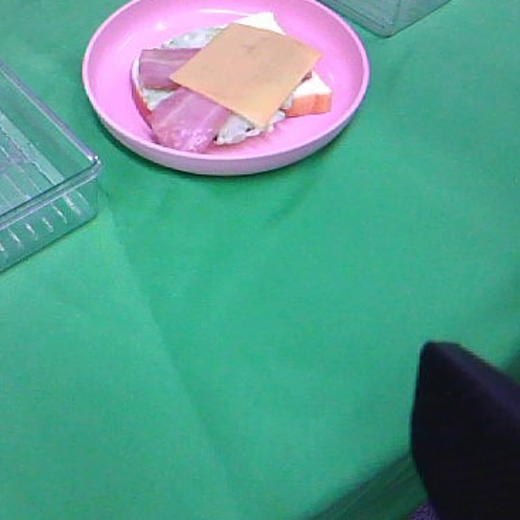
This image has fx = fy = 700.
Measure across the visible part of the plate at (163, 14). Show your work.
Real size ~ 20.8 cm
Opposite edges: (82, 76), (369, 76)
Apparent size = 369 - 82 = 287 px
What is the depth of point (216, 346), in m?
0.401
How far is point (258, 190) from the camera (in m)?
0.476
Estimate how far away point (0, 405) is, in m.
0.380
